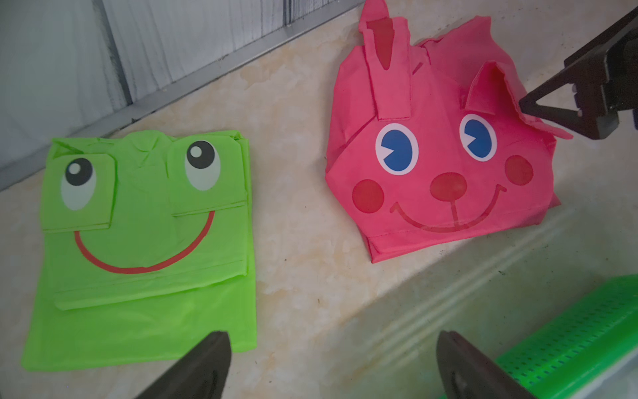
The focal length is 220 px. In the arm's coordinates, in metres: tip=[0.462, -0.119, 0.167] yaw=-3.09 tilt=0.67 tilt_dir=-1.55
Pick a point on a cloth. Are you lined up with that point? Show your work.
Cloth: pixel (439, 172)
Going straight down, the gripper lands at: (322, 288)
Offset right in the picture ≈ 0.129 m
Offset up in the picture ≈ 0.117 m
Picture right, in the arm's axes = (cos(yaw), sin(yaw)) = (cos(-3.09), sin(-3.09)) = (-0.999, -0.052)
Picture up, in the arm's axes = (-sin(yaw), cos(yaw)) = (0.052, -0.999)
Move = offset right × picture right + offset up × picture up = 0.129 × (-0.999, -0.052) + 0.117 × (0.052, -0.999) = (-0.123, -0.124) m
Goal = tip + move = (0.462, -0.119) + (-0.123, -0.124) = (0.339, -0.243) m
Length of the move = √((-0.123)² + (-0.124)²) = 0.175 m
Lined up (within 0.02 m)? 0.175 ≥ 0.02, so no
